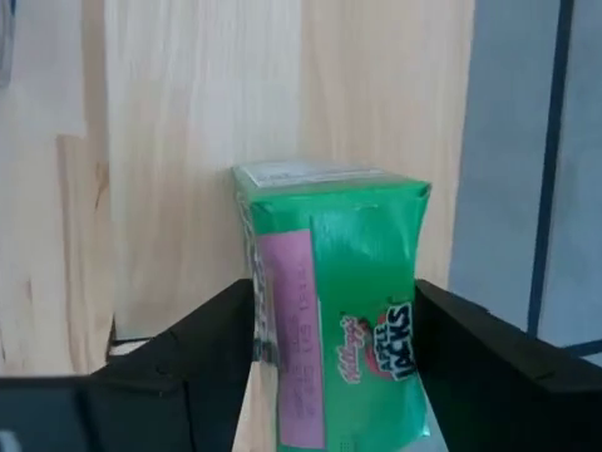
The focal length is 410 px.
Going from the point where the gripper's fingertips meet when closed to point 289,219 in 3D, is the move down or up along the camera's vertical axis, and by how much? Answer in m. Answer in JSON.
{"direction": "up", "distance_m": 0.021}

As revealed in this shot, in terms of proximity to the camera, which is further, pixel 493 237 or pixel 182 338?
pixel 493 237

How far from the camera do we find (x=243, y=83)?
193 millimetres

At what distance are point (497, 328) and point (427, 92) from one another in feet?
0.601

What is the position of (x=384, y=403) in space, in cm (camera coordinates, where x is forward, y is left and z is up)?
(9.5, -1.9, -4.2)

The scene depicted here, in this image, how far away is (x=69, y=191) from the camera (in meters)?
0.305

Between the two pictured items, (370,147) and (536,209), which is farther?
(536,209)

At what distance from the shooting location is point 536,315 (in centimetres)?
176.4

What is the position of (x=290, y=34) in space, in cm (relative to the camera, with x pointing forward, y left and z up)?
(19.7, 0.5, 9.3)

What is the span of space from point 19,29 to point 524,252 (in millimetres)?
1808

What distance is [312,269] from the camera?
0.283 feet

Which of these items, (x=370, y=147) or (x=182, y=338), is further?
(x=370, y=147)

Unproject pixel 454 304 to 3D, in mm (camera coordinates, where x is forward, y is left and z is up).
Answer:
(89, -34, -17)

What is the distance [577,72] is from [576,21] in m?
0.187

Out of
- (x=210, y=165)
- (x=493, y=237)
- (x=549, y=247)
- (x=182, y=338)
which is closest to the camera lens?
(x=182, y=338)

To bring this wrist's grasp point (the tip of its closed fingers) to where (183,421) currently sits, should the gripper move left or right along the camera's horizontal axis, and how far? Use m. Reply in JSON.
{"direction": "left", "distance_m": 0.027}

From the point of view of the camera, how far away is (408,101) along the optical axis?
0.226 m

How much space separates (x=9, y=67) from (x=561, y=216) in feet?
6.388

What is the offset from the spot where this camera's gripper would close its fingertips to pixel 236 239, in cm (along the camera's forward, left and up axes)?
(9.5, 4.1, 1.3)

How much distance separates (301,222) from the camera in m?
0.084

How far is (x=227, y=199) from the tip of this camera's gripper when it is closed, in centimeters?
10.6

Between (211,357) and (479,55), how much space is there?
164.1 centimetres

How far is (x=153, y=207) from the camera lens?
7.40 inches

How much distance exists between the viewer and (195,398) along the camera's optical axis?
0.065 meters

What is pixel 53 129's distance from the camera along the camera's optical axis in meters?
0.295

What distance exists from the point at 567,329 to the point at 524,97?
1073 millimetres

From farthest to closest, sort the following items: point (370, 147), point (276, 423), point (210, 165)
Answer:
point (370, 147), point (210, 165), point (276, 423)
